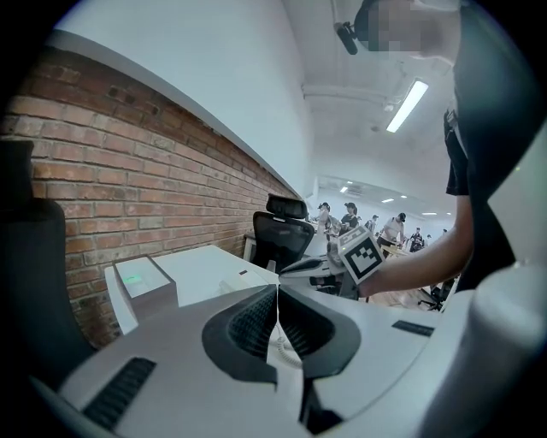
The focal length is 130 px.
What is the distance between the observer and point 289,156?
153.6 centimetres

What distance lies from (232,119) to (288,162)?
1082mm

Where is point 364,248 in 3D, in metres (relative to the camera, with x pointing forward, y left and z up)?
(0.179, -0.142, -0.047)

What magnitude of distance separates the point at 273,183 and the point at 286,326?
164.1cm

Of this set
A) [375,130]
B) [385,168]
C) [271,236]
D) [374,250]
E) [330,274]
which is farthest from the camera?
[385,168]

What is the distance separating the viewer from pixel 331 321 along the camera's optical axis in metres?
0.051

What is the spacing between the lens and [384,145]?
2273 mm

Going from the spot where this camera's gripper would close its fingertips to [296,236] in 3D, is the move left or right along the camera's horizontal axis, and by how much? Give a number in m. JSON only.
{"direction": "right", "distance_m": 0.152}

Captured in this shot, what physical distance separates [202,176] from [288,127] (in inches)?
45.93

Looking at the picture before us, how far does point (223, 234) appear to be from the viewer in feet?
3.140

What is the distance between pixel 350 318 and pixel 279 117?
1437 millimetres

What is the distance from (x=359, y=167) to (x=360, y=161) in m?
0.149

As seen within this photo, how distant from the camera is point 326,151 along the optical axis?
2821 mm

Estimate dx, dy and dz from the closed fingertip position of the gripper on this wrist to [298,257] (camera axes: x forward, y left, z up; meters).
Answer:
(0.920, -0.186, -0.268)

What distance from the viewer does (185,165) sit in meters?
0.545

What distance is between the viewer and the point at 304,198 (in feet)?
10.408

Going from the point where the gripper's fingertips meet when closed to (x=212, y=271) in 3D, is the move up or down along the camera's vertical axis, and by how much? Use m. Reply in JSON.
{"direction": "down", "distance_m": 0.183}

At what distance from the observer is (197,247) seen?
0.737m

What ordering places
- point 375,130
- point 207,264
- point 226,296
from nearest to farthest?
point 226,296, point 207,264, point 375,130

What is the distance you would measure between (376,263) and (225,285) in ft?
1.313

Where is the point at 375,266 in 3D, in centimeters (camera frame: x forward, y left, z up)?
(17.3, -16.4, -7.8)

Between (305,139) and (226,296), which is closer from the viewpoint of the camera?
(226,296)

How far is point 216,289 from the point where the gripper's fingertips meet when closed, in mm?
437

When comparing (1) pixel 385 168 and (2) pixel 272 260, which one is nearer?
(2) pixel 272 260

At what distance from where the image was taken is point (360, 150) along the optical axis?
99.23 inches

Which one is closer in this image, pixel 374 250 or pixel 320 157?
pixel 374 250

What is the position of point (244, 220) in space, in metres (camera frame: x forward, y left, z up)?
(1.205, 0.288, -0.012)
